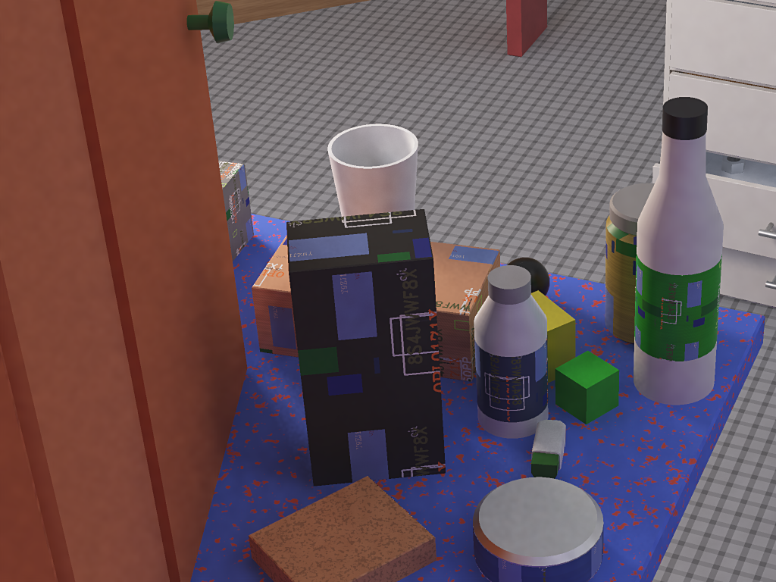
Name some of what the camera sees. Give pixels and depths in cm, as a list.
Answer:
- box (345, 539): 108.3 cm

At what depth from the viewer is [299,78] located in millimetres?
3700

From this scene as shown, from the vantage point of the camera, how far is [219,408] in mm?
1177

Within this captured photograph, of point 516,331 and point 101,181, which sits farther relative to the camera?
point 516,331

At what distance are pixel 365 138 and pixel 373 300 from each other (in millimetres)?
321

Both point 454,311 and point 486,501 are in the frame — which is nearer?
point 486,501

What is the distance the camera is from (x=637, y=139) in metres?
3.37

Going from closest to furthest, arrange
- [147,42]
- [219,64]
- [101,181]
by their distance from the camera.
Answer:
1. [101,181]
2. [147,42]
3. [219,64]

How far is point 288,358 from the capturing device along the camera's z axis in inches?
50.82

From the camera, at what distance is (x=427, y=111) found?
11.591 ft

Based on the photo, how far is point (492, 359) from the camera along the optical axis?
115.8cm

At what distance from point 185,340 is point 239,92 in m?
2.64

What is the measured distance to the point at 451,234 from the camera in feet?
10.23

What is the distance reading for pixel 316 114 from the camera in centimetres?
355.4

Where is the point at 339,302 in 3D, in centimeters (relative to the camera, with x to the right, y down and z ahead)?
(-3.2, 0.8, 107.6)

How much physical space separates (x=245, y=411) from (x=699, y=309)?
1.129ft

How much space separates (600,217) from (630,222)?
1.94m

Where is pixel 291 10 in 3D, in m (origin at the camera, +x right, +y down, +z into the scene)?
(-0.234, -0.679, 3.982)
